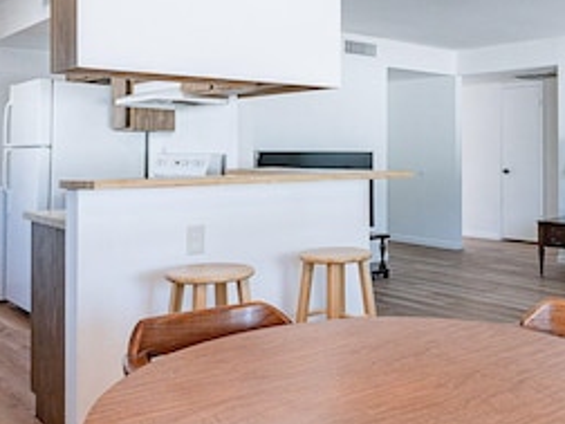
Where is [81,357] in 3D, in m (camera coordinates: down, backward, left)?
(0.54, -2.84, 0.73)

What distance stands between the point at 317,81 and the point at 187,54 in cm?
70

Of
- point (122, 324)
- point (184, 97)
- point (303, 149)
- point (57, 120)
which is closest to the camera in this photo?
point (122, 324)

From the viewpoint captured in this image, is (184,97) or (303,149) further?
(303,149)

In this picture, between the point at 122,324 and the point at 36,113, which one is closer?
the point at 122,324

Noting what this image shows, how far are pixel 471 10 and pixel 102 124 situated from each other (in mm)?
3038

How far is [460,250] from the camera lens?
753cm

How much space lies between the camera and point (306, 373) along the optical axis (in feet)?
4.58

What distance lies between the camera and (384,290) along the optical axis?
18.3 ft

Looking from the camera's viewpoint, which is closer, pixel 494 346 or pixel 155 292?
pixel 494 346

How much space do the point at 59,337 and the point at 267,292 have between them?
0.90 meters

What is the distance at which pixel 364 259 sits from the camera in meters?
3.19

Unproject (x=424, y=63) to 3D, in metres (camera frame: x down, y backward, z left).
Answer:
(-1.67, -7.34, -1.60)

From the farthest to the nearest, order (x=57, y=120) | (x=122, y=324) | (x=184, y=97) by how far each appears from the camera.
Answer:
1. (x=57, y=120)
2. (x=184, y=97)
3. (x=122, y=324)

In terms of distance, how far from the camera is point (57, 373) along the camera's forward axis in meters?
3.04

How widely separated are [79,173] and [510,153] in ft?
17.0

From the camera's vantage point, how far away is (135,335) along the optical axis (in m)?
1.68

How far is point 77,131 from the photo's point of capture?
5263 millimetres

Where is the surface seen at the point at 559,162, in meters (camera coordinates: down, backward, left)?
(-0.51, -6.76, -2.94)

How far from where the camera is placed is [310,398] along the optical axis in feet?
4.13

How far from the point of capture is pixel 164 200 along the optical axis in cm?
300

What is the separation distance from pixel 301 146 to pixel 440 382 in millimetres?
5531

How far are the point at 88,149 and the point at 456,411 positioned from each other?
457 cm
